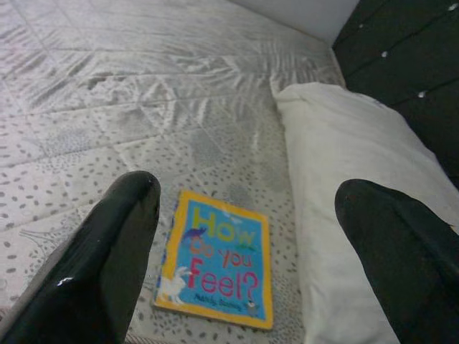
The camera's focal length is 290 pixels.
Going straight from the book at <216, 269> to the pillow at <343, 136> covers 33.5 cm.
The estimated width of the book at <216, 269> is 16.4 cm.
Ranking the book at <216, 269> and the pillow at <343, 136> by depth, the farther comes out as the pillow.
